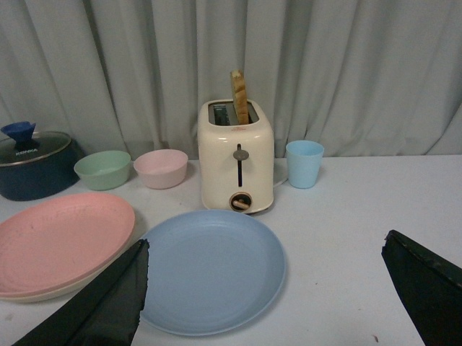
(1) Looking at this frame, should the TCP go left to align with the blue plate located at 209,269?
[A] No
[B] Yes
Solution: B
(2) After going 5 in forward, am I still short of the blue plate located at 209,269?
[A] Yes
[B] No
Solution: A
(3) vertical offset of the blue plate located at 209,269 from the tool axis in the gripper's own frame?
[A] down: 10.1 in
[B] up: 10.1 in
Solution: A
